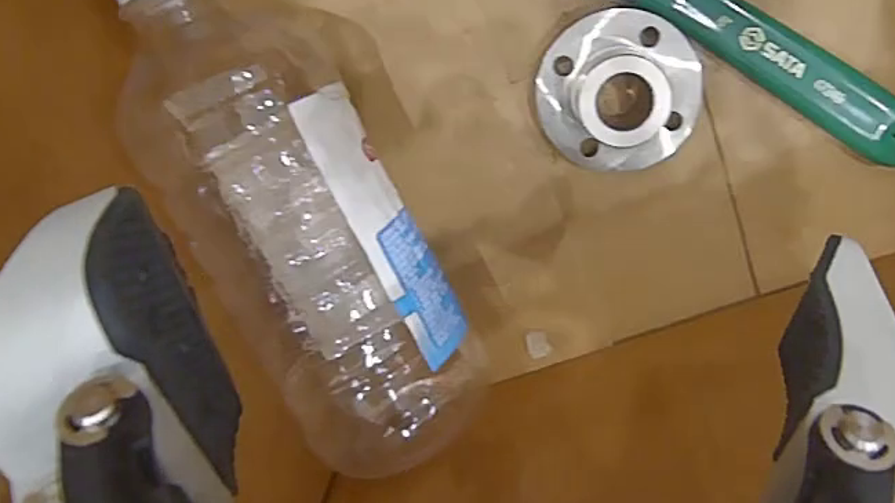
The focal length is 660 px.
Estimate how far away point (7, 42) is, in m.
0.175
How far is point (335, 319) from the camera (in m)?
0.194
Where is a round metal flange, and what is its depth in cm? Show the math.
Position in the image: (617, 86)
Edges: (535, 88), (702, 88)
Apparent size = 702 - 535 = 167 px
True size ≈ 5.5 cm
Distance from the camera = focal length × true size / apparent size = 660 × 5.5 / 167 = 21.7 cm
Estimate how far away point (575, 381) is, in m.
0.248
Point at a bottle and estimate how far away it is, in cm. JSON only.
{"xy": [236, 112], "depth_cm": 17.9}
